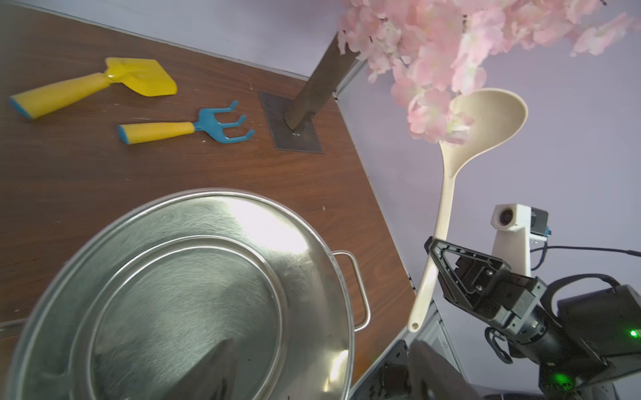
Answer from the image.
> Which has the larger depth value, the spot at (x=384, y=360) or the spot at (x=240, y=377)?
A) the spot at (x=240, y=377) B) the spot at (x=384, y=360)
B)
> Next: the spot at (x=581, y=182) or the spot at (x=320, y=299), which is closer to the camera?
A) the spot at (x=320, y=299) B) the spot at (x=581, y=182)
A)
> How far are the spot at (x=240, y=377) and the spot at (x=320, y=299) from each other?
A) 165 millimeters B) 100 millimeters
A)
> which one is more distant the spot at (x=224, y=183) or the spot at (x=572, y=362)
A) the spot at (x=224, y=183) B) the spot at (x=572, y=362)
A)
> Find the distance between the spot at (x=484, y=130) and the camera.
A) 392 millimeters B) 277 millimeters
B)
